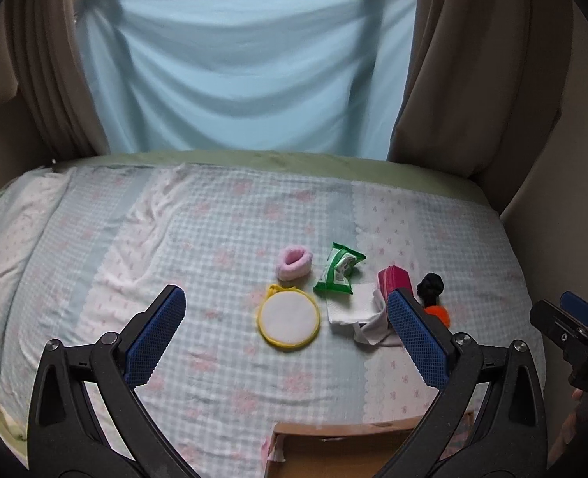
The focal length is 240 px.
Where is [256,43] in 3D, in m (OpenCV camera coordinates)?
(-0.117, -0.619, 0.574)

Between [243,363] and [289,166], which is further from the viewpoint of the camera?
[289,166]

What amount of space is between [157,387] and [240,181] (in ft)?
1.68

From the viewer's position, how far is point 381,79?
2.150 feet

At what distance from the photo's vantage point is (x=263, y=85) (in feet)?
2.30

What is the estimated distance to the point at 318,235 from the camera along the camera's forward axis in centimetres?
52.1

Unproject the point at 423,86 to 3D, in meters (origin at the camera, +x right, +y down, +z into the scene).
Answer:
(0.358, -0.406, 0.489)

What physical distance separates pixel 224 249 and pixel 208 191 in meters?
0.18

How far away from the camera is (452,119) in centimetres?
53.3

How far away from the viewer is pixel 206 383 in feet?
1.11

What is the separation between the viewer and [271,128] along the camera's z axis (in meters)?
0.84

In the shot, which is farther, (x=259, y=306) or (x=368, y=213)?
(x=368, y=213)

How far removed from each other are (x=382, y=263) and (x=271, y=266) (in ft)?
0.77

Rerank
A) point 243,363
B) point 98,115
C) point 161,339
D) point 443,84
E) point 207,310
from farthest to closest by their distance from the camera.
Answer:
point 98,115, point 443,84, point 207,310, point 243,363, point 161,339

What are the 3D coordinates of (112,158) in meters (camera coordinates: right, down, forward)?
(-0.665, -0.281, 0.659)

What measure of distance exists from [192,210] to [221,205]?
2.91 inches

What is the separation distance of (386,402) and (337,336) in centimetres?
16.0

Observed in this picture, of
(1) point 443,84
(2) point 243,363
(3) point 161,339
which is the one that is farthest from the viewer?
(1) point 443,84

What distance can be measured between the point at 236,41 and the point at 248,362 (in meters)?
0.87

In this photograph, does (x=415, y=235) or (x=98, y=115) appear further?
(x=98, y=115)

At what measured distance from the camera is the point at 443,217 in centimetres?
56.2

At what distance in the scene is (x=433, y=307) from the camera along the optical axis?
0.39 m

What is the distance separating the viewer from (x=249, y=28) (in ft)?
1.74
